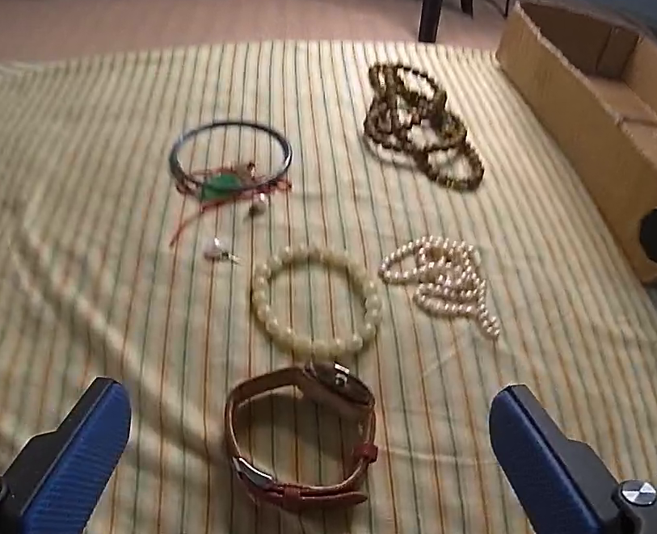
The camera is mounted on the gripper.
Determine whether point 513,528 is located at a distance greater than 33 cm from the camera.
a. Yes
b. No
b
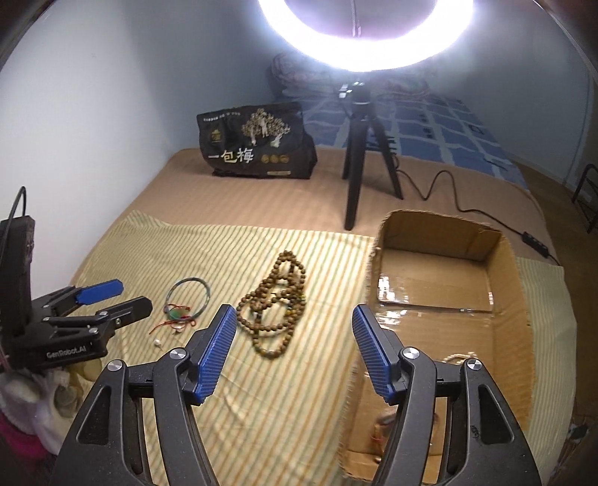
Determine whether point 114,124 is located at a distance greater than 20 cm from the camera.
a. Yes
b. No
a
